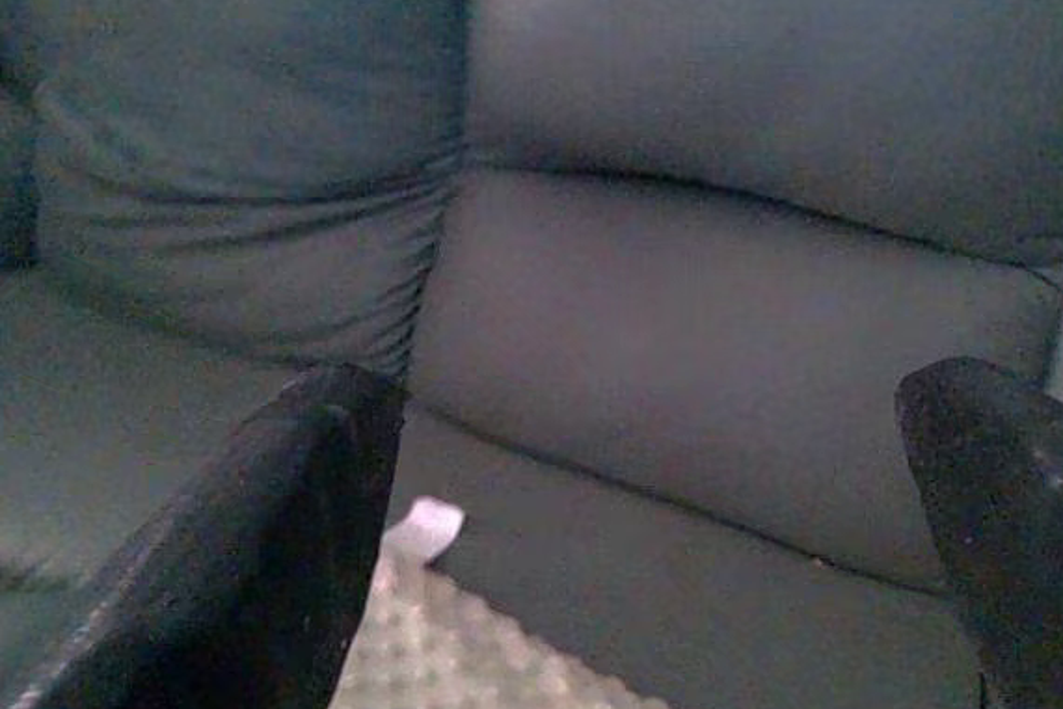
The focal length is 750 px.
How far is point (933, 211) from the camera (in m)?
0.564
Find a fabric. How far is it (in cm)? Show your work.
Pixel: (697, 347)
Endpoints: (687, 503), (771, 206)
Apparent span = sqrt((771 - 687)**2 + (503 - 206)**2) = 309 px
Physical span ~ 25.6 cm
Depth = focal length * physical span / apparent span = 750 * 25.6 / 309 = 62.1 cm
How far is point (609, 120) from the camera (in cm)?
63.2
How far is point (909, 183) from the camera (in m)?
0.561
